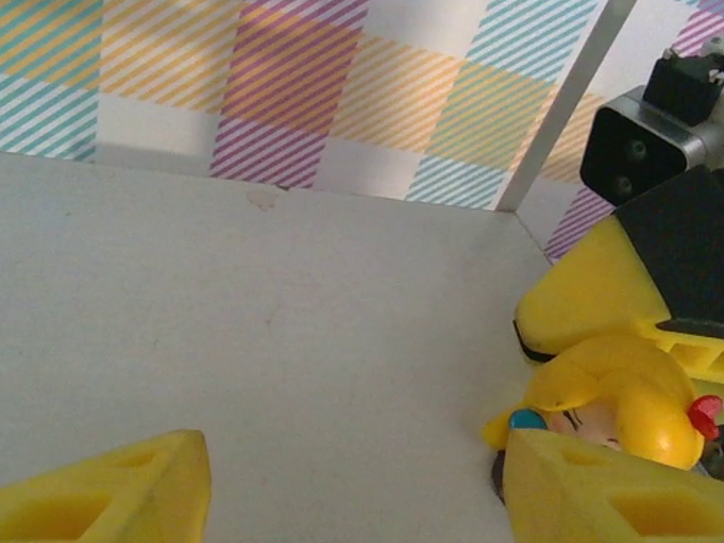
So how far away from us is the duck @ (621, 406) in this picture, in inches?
5 inches

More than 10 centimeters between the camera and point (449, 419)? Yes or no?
Yes

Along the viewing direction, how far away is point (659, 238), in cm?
15 centimeters

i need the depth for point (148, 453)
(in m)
0.08 meters

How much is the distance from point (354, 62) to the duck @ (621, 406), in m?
0.36 meters

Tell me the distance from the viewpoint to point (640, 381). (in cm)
12 centimeters

